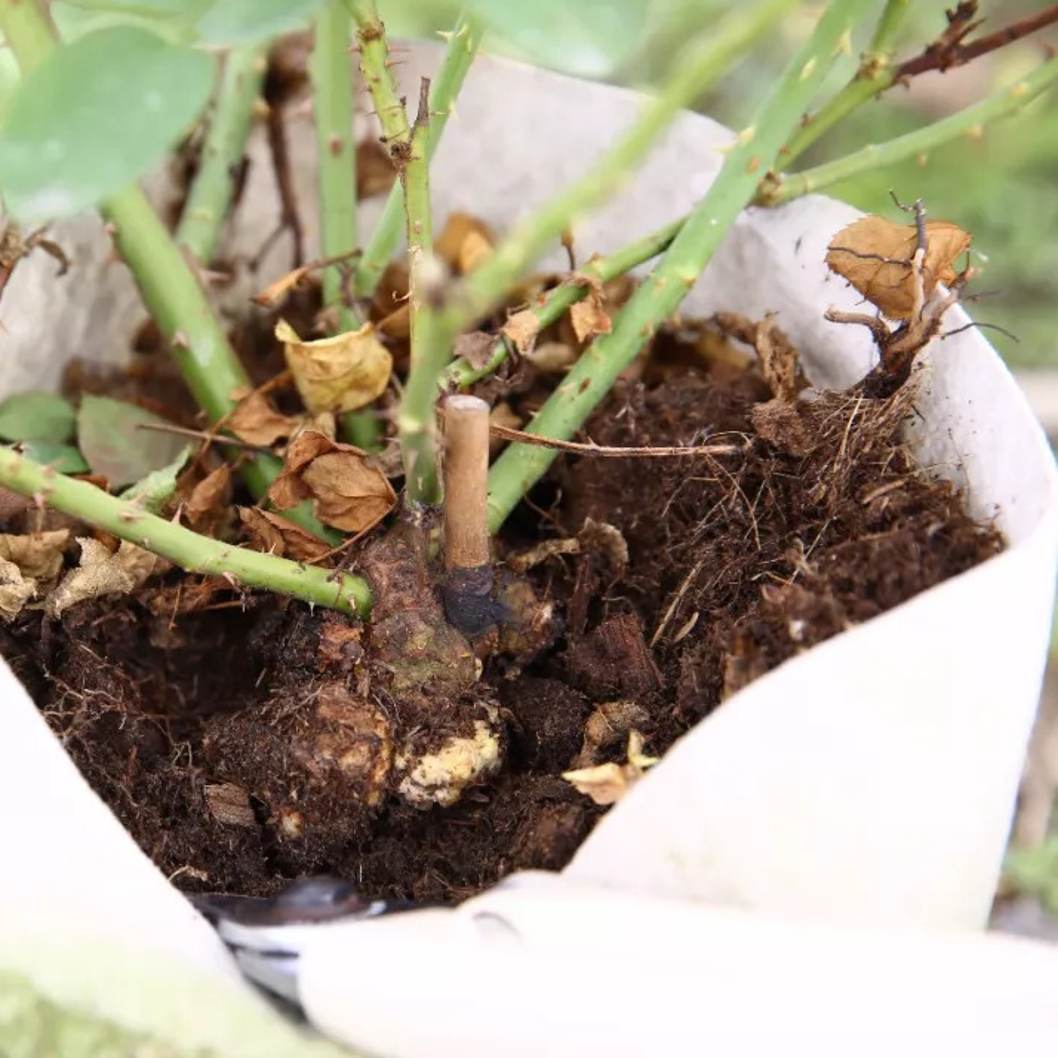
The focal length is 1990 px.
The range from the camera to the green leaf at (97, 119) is 0.409 m.
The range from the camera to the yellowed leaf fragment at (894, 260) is 0.519 m.
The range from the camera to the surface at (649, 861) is 0.428 m.
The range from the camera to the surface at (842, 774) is 0.423 m.
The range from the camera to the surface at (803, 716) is 0.416 m.
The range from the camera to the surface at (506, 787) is 0.513 m.
